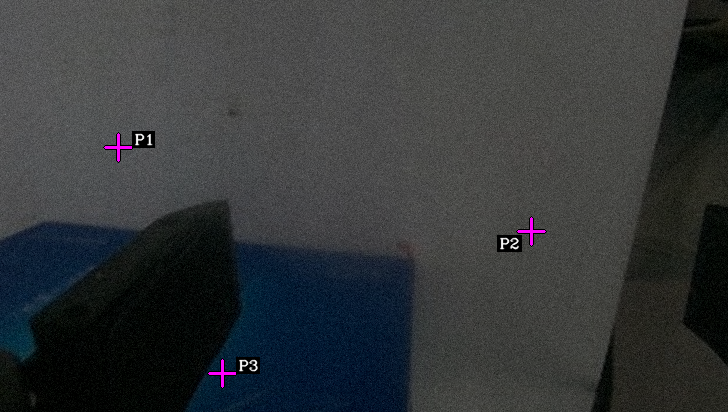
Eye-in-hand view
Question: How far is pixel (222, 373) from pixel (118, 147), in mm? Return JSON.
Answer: {"answer_mm": 182}

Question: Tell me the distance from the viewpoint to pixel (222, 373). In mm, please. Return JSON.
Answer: {"answer_mm": 215}

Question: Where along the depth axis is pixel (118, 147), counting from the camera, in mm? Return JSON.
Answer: {"answer_mm": 331}

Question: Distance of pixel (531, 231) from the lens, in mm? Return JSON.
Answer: {"answer_mm": 317}

